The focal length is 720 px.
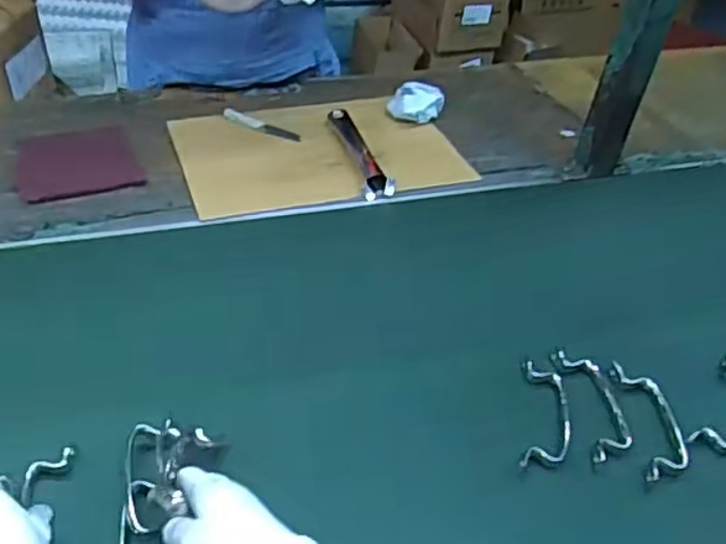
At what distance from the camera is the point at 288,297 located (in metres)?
0.97

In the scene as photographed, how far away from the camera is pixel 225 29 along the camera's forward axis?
3.350ft

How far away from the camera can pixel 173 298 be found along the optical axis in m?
0.97

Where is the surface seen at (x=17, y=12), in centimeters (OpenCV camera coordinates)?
(-54.1, -40.7, 108.8)

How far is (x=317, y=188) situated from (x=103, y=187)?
271 mm

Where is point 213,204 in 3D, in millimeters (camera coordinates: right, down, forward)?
(-189, -85, 894)

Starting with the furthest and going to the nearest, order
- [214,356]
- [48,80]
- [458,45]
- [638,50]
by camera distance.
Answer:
[458,45], [48,80], [214,356], [638,50]

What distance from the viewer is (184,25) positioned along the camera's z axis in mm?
1030

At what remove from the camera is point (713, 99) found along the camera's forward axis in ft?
3.53

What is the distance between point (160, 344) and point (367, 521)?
36.3cm

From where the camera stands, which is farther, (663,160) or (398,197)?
(663,160)

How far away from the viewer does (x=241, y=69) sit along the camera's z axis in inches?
41.69

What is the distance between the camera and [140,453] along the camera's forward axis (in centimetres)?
56.9

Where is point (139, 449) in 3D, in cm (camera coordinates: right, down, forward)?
(-18.3, 14.5, 56.9)

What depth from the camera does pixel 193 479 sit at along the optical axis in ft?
1.59

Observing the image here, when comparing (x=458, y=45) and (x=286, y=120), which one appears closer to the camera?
(x=286, y=120)

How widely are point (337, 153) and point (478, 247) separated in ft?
0.79

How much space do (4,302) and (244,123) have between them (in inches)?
15.98

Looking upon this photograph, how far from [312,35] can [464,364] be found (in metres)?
0.57

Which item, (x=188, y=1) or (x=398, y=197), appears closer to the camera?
(x=398, y=197)

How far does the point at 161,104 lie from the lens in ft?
3.40

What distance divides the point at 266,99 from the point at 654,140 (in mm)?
563

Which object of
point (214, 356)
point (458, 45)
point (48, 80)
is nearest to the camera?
point (214, 356)
